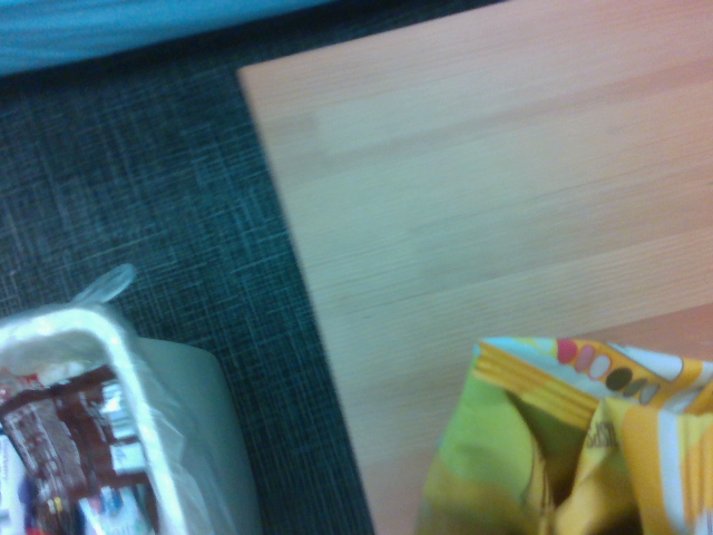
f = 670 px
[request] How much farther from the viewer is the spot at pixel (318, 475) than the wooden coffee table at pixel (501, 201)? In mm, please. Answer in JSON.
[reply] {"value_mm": 176}
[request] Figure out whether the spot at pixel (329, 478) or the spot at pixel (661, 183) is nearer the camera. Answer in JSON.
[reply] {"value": "spot at pixel (661, 183)"}
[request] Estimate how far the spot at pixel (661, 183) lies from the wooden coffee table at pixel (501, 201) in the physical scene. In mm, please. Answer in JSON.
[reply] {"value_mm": 99}
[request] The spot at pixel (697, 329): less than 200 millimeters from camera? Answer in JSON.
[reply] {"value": false}
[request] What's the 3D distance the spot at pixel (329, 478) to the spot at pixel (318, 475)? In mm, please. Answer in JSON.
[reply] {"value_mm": 10}
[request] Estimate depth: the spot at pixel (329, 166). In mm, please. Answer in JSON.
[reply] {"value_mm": 429}
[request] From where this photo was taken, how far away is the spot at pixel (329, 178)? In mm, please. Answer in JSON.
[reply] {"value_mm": 429}
